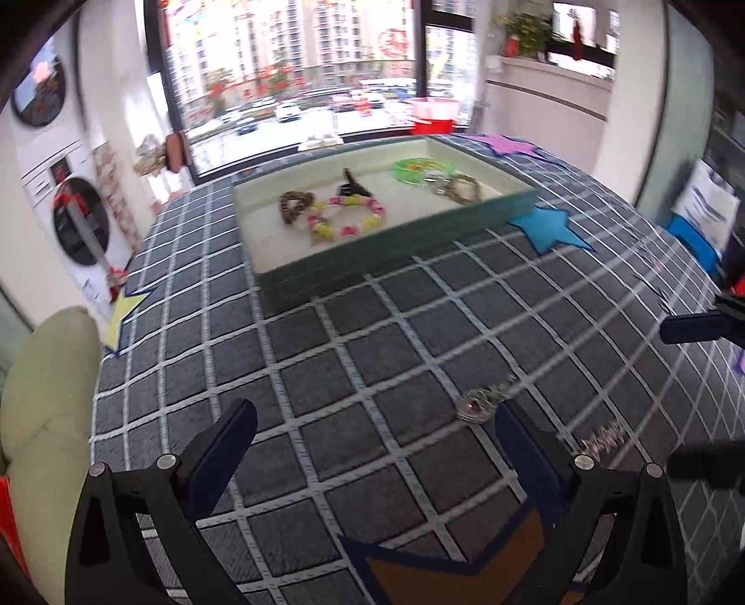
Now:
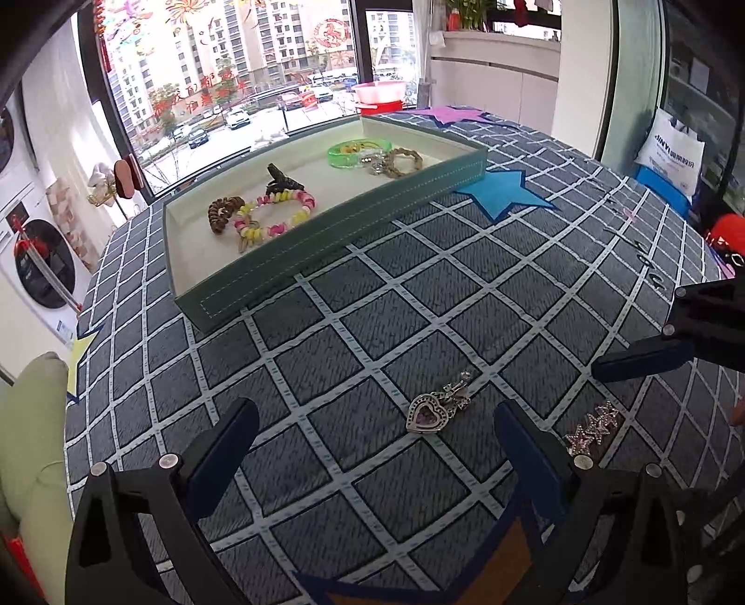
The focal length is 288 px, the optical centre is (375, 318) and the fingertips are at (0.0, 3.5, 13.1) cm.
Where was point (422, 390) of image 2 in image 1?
[472, 386]
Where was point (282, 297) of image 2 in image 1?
[352, 292]
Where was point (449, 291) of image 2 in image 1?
[498, 309]
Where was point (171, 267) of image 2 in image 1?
[246, 246]
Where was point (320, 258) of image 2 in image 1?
[388, 262]
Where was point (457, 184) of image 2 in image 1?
[510, 216]
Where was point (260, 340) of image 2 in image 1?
[331, 326]
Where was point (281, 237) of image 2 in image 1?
[356, 238]
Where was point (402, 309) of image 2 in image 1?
[459, 318]
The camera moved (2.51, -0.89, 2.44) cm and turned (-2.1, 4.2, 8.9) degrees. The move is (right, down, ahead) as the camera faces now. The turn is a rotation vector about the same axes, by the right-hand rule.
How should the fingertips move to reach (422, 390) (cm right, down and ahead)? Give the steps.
In image 1: (472, 386)
Lens distortion: too large to triangulate
Estimated depth ≈ 13.0 cm
Right of the camera ≈ 2.2 cm
Down from the camera ≈ 3.4 cm
From the fingertips = (right, down, depth) − fingertips = (2.2, 3.4, 13.0) − (0.0, 3.5, 13.1) = (2.2, -0.1, -0.1) cm
Would the fingertips close on that exact spot? maybe
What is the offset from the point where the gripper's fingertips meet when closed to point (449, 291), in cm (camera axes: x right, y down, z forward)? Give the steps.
In image 1: (498, 309)
Lens distortion: too large to triangulate
Estimated depth ≈ 16.7 cm
Right of the camera = (x − centre x) × depth ÷ focal length = (449 − 375) × 16.7 ÷ 288 = 4.3 cm
Down from the camera = (y − centre y) × depth ÷ focal length = (291 − 318) × 16.7 ÷ 288 = -1.6 cm
From the fingertips = (right, down, depth) − fingertips = (4.3, -1.6, 16.7) − (0.0, 3.5, 13.1) = (4.3, -5.1, 3.6) cm
Would the fingertips close on that exact spot? no
